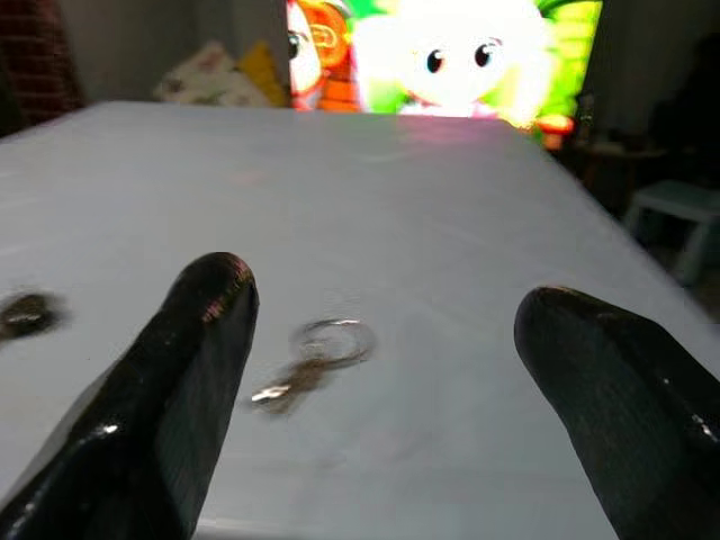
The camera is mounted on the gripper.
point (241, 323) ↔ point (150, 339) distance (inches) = 1.0
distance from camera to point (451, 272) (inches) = 14.1
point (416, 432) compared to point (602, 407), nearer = point (602, 407)
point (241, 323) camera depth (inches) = 3.6
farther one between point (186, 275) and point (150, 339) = point (186, 275)
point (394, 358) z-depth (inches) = 10.7
